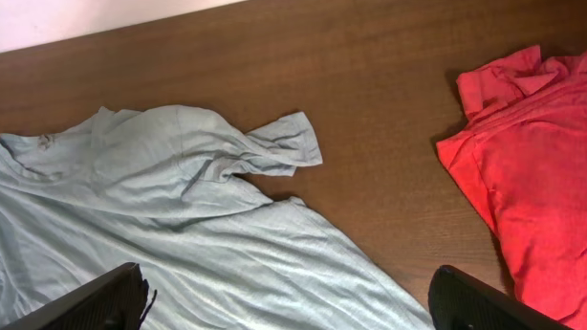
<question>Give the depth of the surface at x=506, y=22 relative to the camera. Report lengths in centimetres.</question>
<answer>41.8 cm</answer>
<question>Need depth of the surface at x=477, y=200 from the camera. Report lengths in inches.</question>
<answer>14.3 in</answer>
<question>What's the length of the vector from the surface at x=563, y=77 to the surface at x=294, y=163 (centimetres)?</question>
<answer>33.3 cm</answer>
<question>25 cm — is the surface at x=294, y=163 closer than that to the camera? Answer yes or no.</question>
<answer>no</answer>
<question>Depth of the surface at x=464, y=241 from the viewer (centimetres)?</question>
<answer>35.9 cm</answer>
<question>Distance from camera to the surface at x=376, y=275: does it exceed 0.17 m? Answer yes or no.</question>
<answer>yes</answer>
